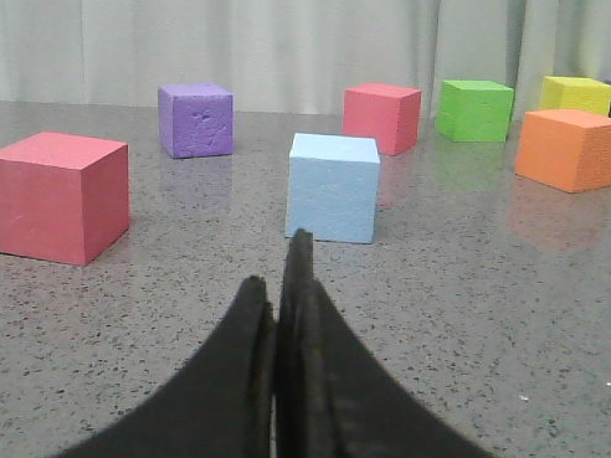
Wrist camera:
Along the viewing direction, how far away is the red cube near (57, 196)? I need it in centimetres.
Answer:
34
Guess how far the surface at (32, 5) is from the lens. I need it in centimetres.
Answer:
71
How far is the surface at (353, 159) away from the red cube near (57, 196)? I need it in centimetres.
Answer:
18
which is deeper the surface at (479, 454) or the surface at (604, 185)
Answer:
surface at (604, 185)
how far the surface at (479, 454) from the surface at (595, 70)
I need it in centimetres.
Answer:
82
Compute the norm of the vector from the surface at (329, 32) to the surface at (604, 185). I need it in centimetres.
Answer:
37
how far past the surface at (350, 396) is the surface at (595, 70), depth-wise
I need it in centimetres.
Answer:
70
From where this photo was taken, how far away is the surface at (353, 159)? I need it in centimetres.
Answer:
39
